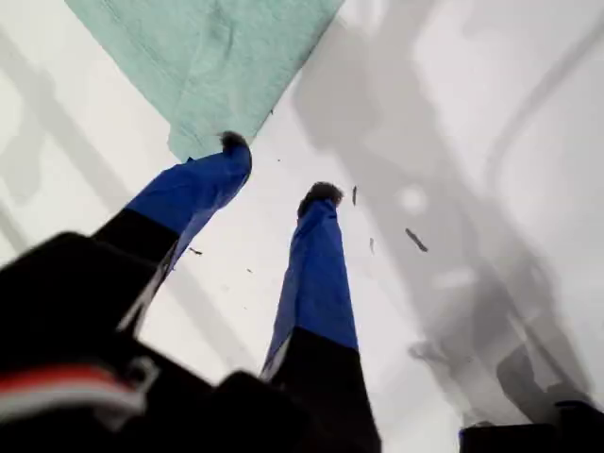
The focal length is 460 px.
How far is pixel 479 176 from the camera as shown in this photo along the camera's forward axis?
214mm

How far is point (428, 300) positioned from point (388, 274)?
2.6cm

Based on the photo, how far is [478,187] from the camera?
0.216m

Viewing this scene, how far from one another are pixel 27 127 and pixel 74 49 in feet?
0.304

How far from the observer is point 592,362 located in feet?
0.745

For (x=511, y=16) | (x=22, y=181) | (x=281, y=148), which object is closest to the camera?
(x=511, y=16)

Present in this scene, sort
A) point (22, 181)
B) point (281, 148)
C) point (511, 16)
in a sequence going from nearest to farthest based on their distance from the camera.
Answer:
point (511, 16) < point (281, 148) < point (22, 181)

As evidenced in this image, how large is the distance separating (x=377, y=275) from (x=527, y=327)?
0.079m

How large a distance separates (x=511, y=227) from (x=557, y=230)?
0.019 m

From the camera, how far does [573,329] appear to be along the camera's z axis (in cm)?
22.4

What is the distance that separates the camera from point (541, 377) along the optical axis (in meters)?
0.243

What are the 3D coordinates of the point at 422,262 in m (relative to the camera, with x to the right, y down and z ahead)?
(0.066, 0.019, 0.246)

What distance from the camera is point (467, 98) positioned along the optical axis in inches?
7.97

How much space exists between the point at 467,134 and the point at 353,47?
66 mm

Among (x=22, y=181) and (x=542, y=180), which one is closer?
(x=542, y=180)

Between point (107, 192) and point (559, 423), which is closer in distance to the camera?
point (559, 423)

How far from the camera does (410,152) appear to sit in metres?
0.224

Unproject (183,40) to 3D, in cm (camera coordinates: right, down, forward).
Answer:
(-6.3, -10.3, 25.5)

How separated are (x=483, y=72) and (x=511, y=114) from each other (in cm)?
2.1

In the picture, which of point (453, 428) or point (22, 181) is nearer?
point (453, 428)

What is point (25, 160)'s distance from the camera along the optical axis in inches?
14.83

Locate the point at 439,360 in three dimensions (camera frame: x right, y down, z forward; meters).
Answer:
(0.081, 0.077, 0.268)

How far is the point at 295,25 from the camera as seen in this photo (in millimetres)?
222
